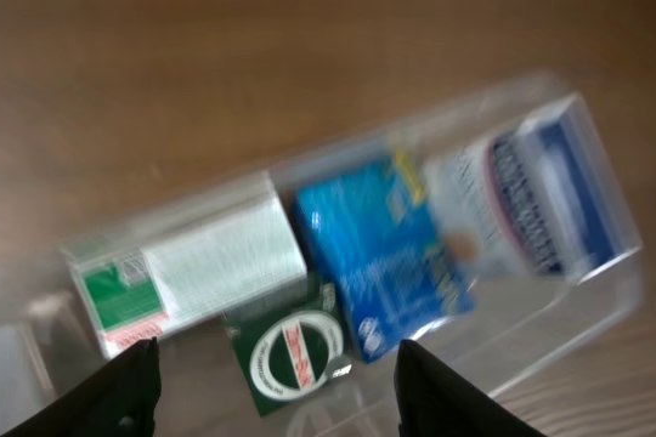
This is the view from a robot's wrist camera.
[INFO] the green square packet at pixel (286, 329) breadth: 0.058 m
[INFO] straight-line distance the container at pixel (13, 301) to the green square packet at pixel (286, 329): 0.153 m
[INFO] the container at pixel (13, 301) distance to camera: 0.217 m
